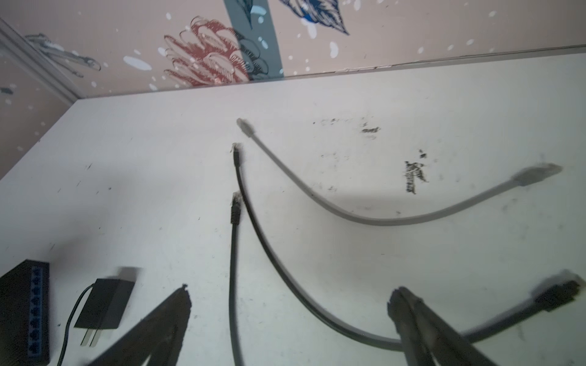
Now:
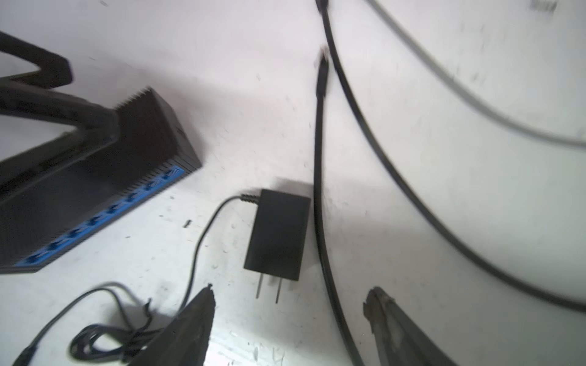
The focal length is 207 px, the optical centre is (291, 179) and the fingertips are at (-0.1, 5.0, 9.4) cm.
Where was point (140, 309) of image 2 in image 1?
out of view
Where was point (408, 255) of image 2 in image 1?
[291, 331]
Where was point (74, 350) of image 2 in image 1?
out of view
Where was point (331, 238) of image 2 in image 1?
[242, 328]
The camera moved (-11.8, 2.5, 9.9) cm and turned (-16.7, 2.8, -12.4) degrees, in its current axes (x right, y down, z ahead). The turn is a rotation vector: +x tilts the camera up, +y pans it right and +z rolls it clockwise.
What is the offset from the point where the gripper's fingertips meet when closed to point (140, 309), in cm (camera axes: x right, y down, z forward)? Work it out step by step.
Match in image 1: out of view, so can't triangulate
Depth ≈ 14.4 cm
Right of the camera ≈ -10.6 cm
Down from the camera ≈ 8.5 cm
From the fingertips = (right, down, depth) - fingertips = (-10.6, 8.5, 14.4) - (-0.1, 5.0, 9.4) = (-10.5, 3.5, 5.0) cm
Between the fingers? no
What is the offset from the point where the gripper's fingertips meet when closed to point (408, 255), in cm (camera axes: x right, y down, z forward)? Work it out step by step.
Match in image 1: (291, 331)
Lens distortion: small
Corrected for the turn = (291, 331) rotated by (16.7, -2.8, 12.4) degrees = (259, 250)
Parallax in x = 259 - 408 = -149 px
Pixels from centre = 259 - 291 = -32 px
Depth = (focal length * move right - pixels from centre * move ahead) / parallax = (207 * (-11.8) - (-32) * 9.9) / (-149) = (-2442.6 - (-316.8)) / (-149) = -2125.8 / (-149) = 14.3 cm
Right of the camera ≈ 8.2 cm
Down from the camera ≈ 4.9 cm
From the fingertips = (right, down, depth) - fingertips = (8.2, 4.9, 14.3) - (-0.1, 5.0, 9.4) = (8.3, -0.1, 4.9) cm
Between the fingers? no
